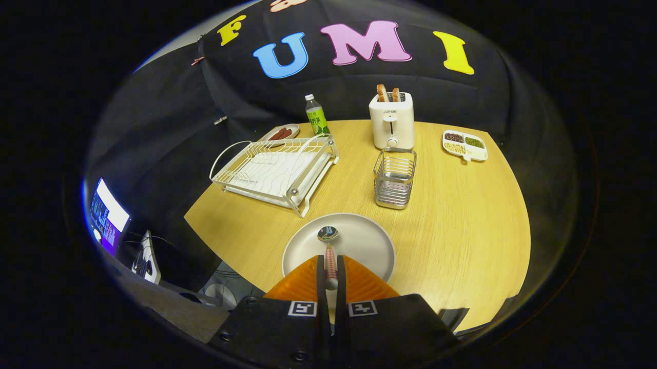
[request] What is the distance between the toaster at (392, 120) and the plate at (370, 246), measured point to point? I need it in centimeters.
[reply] 34.3 centimeters
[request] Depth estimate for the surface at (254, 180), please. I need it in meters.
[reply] 0.546 meters
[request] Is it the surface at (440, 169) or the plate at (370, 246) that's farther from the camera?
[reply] the surface at (440, 169)
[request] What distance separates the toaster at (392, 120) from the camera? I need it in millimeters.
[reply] 374 millimeters
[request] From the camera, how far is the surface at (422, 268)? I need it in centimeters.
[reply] 22.6 centimeters
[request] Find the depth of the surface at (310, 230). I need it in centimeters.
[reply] 34.1 centimeters
